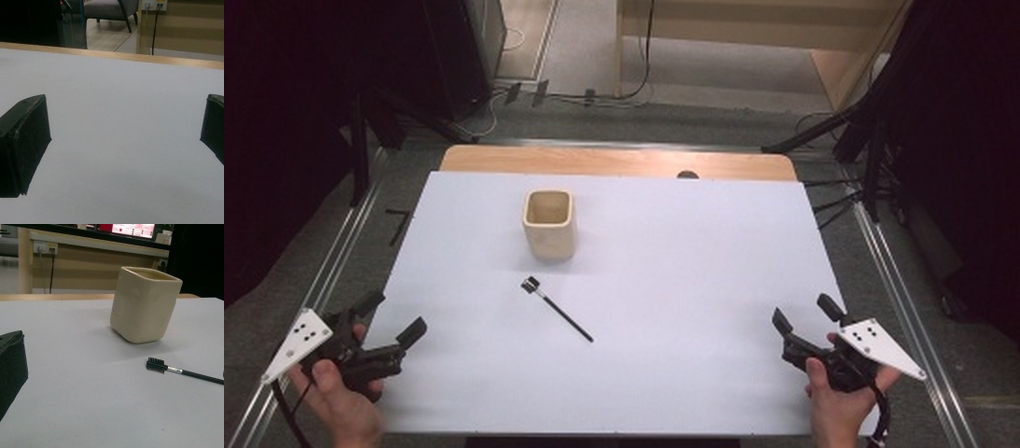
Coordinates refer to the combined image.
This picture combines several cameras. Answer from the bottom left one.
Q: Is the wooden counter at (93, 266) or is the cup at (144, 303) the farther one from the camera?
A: It would be the wooden counter.
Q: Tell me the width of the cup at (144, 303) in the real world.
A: About 0.098 m, judging by the image.
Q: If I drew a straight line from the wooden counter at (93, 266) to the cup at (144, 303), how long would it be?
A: I get 1.566 m.
